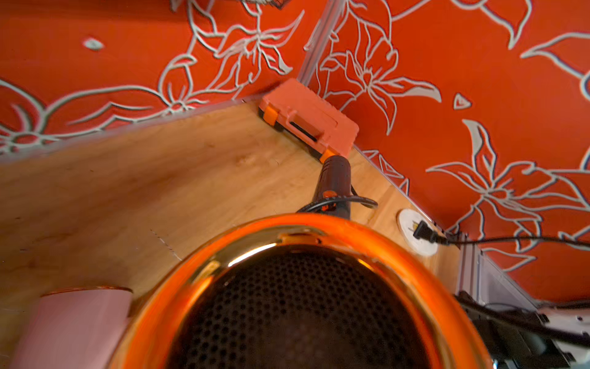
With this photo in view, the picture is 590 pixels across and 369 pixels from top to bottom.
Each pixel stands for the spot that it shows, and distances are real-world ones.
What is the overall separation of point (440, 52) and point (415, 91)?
3.82 inches

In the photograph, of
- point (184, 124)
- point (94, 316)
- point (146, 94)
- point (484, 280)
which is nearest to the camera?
point (94, 316)

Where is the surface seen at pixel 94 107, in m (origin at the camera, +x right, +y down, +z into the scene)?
(-0.350, -0.113, 0.354)

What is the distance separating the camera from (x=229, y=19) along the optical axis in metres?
0.427

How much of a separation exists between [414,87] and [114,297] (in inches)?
29.12

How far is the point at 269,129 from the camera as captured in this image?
22.11 inches

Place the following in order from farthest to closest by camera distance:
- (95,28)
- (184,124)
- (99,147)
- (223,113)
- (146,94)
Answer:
(223,113), (184,124), (146,94), (99,147), (95,28)

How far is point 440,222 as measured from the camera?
69.8cm

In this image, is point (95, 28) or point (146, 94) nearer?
point (95, 28)

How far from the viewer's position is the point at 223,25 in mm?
427

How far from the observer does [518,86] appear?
469mm

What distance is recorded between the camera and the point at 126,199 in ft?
1.078

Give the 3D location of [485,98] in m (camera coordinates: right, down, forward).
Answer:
(0.462, -0.185, 0.511)

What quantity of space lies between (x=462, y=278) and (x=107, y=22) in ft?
2.877

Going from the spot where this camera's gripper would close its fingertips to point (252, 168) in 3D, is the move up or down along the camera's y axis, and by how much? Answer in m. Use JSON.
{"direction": "up", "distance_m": 0.072}

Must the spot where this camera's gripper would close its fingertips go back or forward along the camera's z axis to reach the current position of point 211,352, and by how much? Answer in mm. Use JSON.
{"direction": "back", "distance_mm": 37}

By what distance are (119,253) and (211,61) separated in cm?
39.1

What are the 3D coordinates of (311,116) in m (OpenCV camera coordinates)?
(0.035, -0.163, 0.578)

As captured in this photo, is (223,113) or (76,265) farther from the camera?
(223,113)

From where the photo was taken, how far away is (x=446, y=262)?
1.813 feet

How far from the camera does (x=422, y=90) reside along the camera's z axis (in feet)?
1.911

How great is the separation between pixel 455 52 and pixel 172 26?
628mm

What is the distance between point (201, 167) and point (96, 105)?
191 mm

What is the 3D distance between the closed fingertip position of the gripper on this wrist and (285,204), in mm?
352

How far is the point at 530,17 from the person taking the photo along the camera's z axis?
1.381ft

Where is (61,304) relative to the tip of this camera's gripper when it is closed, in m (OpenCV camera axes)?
(-0.219, 0.059, 0.095)

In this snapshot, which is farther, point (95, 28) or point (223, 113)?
point (223, 113)
